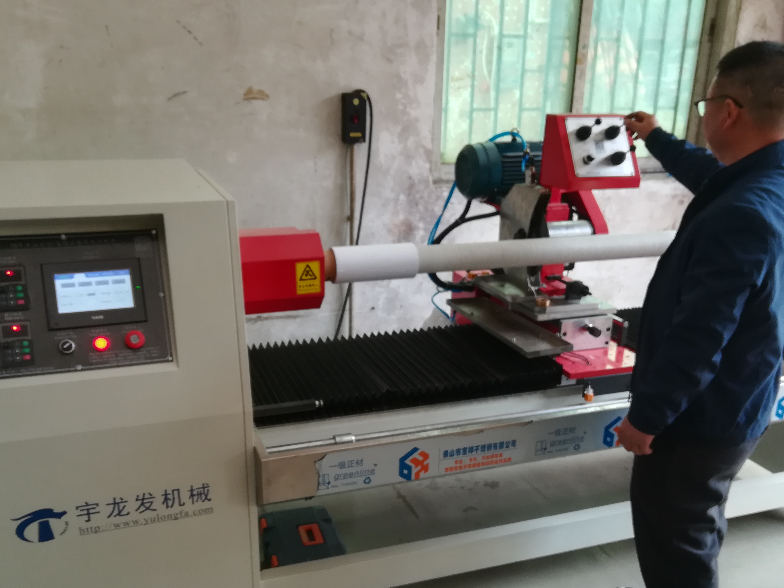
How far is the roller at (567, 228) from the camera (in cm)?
238.6
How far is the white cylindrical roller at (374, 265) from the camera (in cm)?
209.9
